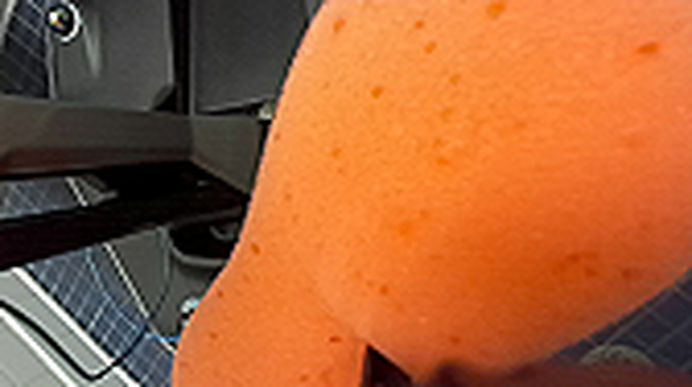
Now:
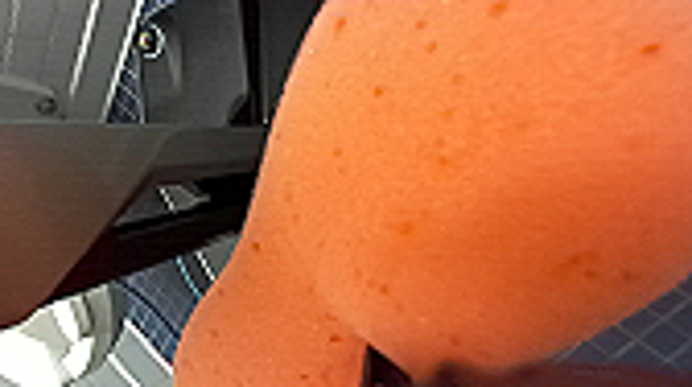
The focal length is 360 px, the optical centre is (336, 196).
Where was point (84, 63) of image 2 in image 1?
out of view
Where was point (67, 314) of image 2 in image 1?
out of view
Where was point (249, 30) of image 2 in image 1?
[177, 19]
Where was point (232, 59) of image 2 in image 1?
[158, 48]
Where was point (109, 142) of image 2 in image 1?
out of view
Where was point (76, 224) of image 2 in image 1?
out of view
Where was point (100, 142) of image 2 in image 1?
out of view
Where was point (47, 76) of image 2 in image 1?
out of view
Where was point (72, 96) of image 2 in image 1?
out of view
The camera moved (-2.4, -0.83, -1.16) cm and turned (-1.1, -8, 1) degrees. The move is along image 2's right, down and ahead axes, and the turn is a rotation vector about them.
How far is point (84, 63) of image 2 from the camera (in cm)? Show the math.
Same point in image 1: out of view, so can't triangulate
Depth by eye ≈ 103.3 cm
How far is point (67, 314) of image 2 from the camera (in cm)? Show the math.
Same point in image 1: out of view, so can't triangulate
Depth by eye ≈ 55.7 cm
